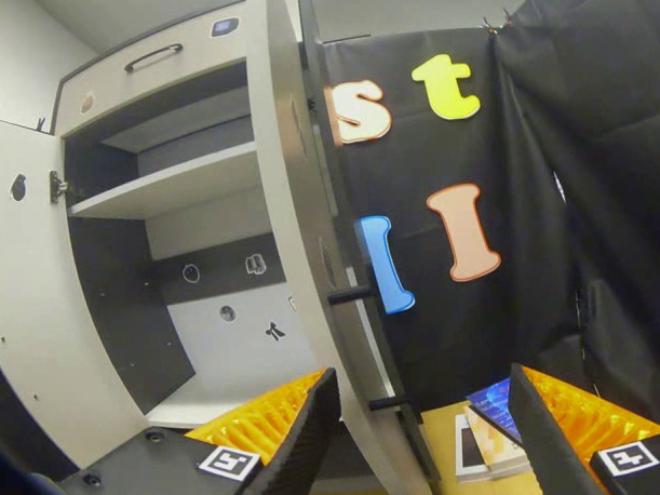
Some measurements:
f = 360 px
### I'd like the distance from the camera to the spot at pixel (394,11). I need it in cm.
100.5

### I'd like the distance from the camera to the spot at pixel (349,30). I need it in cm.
101.7

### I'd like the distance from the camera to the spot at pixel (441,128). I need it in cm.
98.6

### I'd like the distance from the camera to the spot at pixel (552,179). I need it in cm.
88.7

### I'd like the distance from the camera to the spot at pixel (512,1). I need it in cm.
89.5

